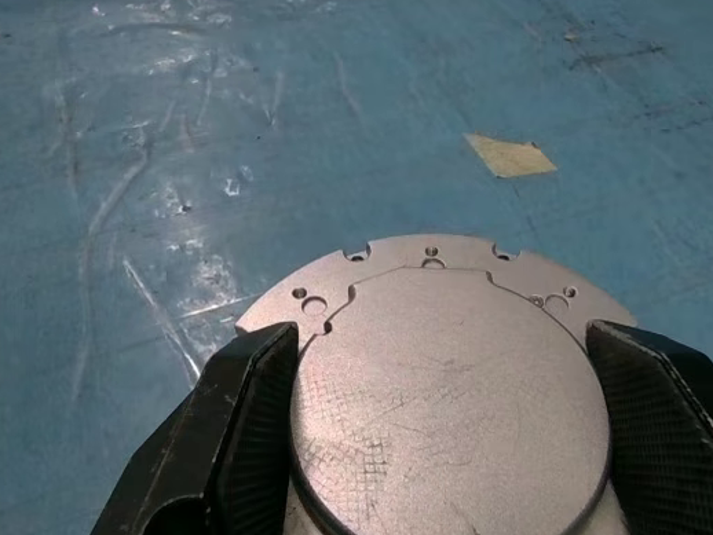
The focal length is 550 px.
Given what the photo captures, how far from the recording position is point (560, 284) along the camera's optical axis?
0.373ft

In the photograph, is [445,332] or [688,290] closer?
[445,332]

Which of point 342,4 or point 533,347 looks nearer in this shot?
point 533,347

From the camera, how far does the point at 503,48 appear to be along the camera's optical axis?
0.254 metres

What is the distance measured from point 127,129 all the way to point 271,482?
6.82 inches

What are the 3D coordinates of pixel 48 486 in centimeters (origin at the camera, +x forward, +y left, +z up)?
(12.7, 7.2, -5.1)

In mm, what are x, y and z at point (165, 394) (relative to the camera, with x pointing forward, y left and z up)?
(141, 49, -33)

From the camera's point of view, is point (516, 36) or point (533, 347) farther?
point (516, 36)

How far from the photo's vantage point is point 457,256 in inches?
4.68

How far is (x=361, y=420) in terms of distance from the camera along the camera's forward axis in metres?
0.087

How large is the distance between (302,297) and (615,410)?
63mm

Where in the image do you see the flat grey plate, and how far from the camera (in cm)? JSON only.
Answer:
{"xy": [449, 418], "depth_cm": 8.6}

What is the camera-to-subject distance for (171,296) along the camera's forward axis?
0.529ft

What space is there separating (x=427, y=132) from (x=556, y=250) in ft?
0.233

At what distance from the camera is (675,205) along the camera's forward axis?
189mm

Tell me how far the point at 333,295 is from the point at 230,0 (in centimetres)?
22.3

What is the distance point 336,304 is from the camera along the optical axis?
110 mm

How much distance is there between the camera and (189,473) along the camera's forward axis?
6.2 cm
